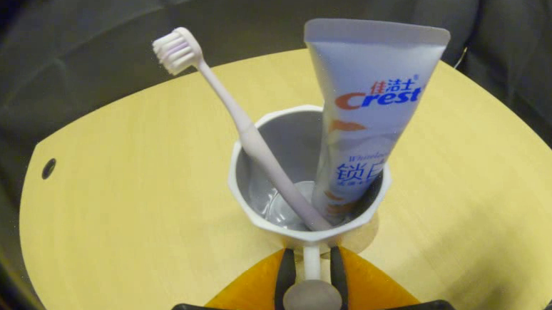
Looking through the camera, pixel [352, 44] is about 0.051m away.
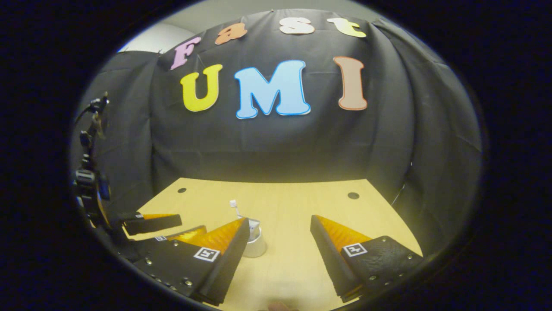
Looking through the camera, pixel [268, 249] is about 0.300m away.
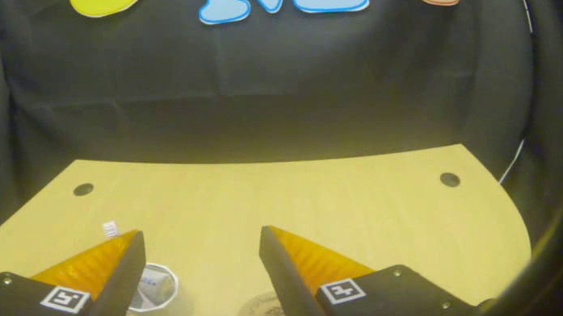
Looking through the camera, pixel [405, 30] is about 0.443m away.
